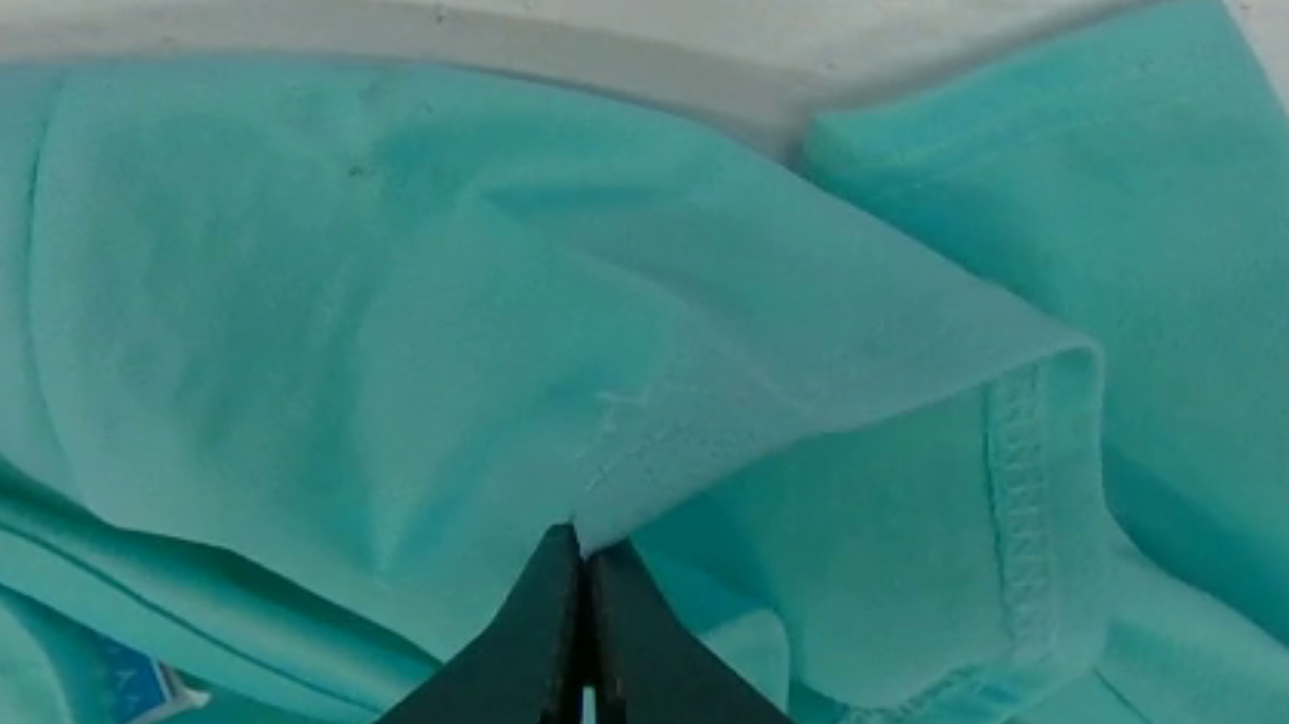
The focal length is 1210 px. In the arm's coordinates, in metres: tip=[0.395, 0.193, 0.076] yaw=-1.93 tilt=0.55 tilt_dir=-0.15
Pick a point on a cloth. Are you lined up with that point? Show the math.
Cloth: pixel (185, 391)
Where the gripper would land: (607, 467)
Error right in the picture ≈ -0.069 m
Error up in the picture ≈ 0.002 m
Picture right, in the arm's axes = (cos(yaw), sin(yaw)) = (cos(-1.93), sin(-1.93)) = (-0.352, -0.936)
Picture up, in the arm's axes = (-sin(yaw), cos(yaw)) = (0.936, -0.352)
Move = error right * picture right + error up * picture up = -0.069 * (-0.352, -0.936) + 0.002 * (0.936, -0.352) = (0.026, 0.064) m
Goal = tip + move = (0.395, 0.193) + (0.026, 0.064) = (0.421, 0.257) m
Length of the move = sqrt(0.026^2 + 0.064^2) = 0.069 m
Lined up (within 0.02 m)? 0.069 >= 0.02, so no
